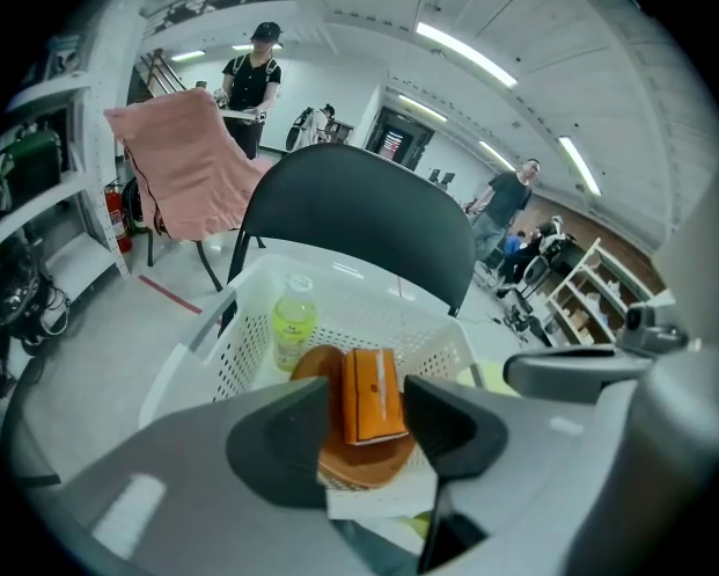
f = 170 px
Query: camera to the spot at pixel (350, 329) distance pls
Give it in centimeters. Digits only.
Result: 31.1
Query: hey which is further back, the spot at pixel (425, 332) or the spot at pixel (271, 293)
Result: spot at pixel (425, 332)
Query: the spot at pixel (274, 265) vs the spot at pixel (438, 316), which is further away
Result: spot at pixel (438, 316)
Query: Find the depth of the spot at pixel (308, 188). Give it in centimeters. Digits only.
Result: 25.0
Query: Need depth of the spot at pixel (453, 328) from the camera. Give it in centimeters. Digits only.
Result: 28.2
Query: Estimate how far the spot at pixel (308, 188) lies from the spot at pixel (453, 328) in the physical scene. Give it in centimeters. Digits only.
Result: 33.9
